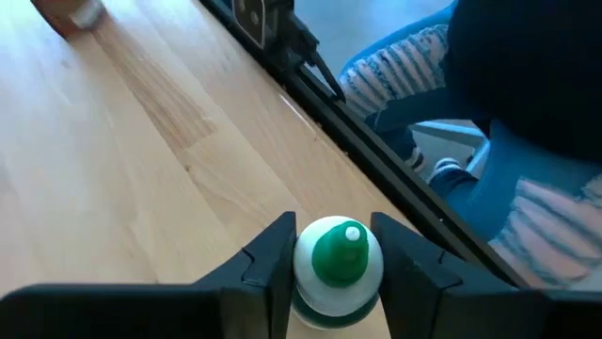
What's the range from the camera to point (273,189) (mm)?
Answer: 205 millimeters
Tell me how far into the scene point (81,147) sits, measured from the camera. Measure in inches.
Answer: 8.3 inches
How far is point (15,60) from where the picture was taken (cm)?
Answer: 24.4 centimeters
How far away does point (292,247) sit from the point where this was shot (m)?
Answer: 0.087 meters
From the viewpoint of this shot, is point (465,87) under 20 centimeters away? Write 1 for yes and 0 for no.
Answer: 0
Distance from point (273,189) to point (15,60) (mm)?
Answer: 239 millimeters
